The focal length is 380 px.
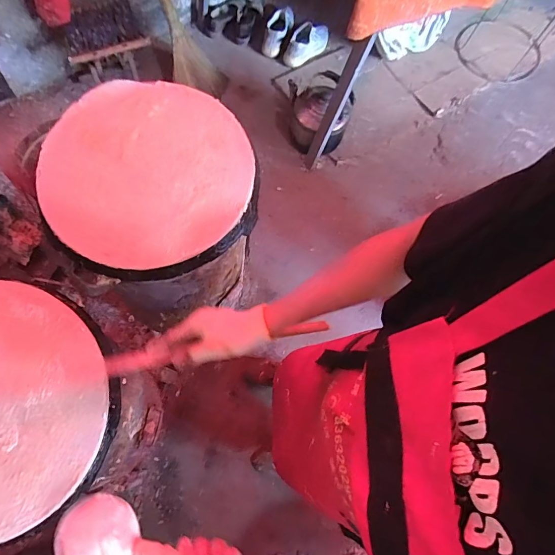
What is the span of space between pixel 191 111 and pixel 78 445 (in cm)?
61.7

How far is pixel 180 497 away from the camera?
122.2 centimetres

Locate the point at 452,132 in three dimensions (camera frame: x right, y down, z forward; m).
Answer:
(0.794, -0.657, 2.035)

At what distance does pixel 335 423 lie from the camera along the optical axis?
1.601 ft

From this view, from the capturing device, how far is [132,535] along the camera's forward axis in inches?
15.55

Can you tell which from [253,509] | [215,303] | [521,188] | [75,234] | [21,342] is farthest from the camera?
[253,509]

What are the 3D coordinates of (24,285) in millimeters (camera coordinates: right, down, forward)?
(-396, 12, 550)

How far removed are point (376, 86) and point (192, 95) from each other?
153.4 centimetres

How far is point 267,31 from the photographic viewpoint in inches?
79.47

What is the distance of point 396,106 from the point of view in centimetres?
203.1

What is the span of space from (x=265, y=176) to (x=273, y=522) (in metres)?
1.401

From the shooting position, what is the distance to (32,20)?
1572mm

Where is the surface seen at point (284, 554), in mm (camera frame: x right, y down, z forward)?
(24, 951, 1193)

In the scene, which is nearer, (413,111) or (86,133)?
(86,133)

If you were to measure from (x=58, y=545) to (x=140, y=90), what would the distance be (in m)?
0.753

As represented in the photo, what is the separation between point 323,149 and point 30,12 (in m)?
1.297

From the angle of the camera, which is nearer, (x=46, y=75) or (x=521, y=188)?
(x=521, y=188)

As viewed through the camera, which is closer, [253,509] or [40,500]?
[40,500]

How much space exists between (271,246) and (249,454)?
821 millimetres

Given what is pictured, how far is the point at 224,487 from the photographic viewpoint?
126.0cm

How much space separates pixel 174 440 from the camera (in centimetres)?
125.7

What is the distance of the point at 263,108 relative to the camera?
1.950 meters

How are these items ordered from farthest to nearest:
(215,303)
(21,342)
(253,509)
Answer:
(253,509)
(215,303)
(21,342)
